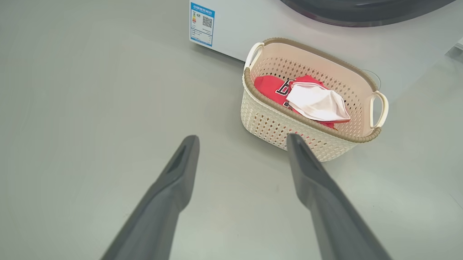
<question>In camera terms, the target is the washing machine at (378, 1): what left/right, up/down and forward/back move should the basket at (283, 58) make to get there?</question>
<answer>right by 13.6cm, up by 6.0cm and back by 15.6cm</answer>
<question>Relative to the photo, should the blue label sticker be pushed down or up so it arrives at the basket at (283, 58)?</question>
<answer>down</answer>
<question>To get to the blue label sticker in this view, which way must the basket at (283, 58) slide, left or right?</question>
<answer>left</answer>
